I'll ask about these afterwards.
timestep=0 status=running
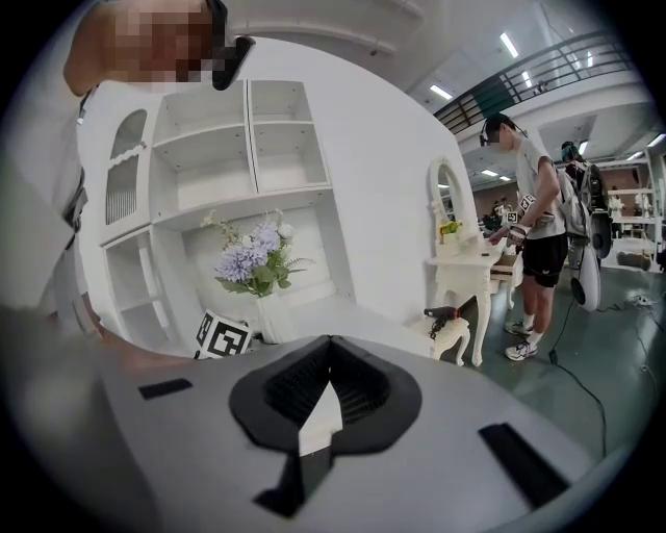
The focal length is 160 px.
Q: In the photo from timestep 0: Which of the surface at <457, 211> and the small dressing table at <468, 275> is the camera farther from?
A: the surface at <457, 211>
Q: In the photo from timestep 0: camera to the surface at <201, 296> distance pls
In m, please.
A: 0.64 metres
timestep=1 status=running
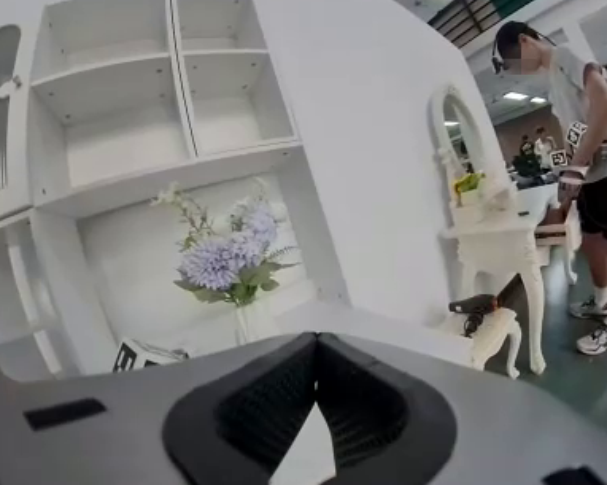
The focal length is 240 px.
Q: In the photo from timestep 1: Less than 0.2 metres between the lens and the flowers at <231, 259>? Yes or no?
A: no
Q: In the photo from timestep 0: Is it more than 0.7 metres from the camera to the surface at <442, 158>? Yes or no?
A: yes
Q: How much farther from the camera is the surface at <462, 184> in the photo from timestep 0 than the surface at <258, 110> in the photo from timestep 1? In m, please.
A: 0.57 metres
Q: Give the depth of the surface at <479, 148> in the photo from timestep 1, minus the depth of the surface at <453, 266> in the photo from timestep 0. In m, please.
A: 0.43 metres
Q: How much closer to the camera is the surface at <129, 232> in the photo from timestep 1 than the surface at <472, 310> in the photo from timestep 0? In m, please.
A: 0.73 metres
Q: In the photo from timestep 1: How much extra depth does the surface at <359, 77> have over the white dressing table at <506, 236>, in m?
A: 0.16 metres
